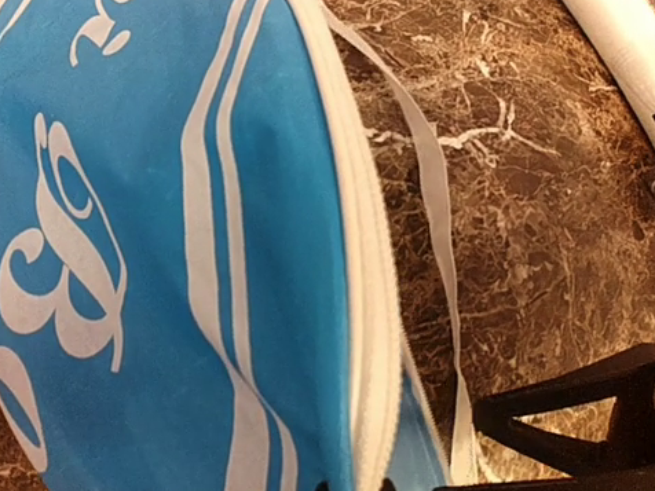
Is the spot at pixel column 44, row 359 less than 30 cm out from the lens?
Yes
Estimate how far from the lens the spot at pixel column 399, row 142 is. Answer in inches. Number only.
9.8
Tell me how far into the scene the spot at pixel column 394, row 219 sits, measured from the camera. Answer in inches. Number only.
9.3
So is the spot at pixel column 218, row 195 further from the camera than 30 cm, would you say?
No
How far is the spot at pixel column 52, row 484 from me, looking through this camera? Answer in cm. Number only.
15.6
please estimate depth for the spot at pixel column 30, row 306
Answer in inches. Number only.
6.6
